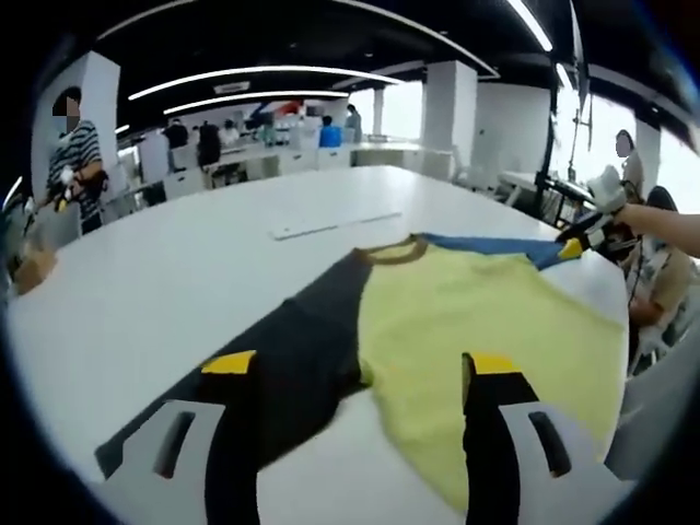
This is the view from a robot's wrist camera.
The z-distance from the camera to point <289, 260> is 14 inches.
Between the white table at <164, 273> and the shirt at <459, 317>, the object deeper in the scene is the white table.
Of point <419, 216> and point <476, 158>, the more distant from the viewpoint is point <476, 158>.
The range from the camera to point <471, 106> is 128 inches.
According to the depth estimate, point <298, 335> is 9 inches from the camera.
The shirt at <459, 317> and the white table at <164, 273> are 18 inches apart.
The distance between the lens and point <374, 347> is 8 inches.
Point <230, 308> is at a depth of 10 inches.
